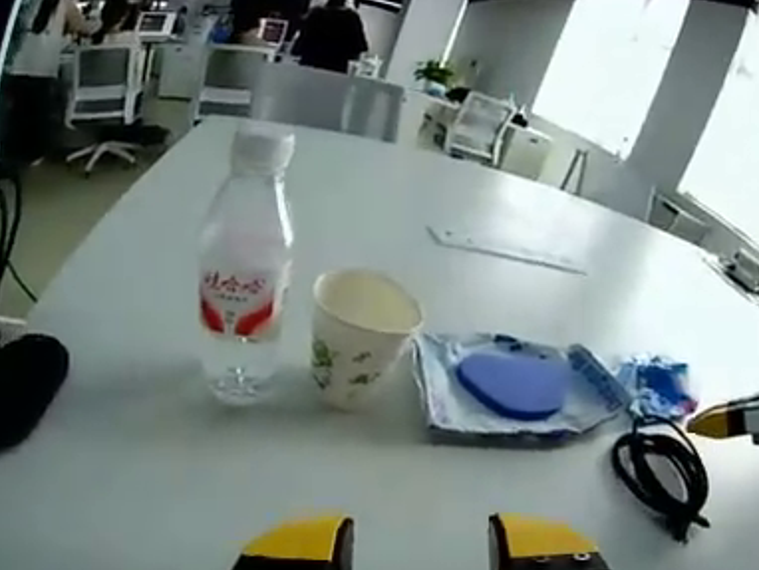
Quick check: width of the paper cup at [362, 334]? 63mm.
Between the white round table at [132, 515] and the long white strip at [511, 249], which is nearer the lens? The white round table.
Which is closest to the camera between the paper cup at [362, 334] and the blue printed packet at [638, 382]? The paper cup.
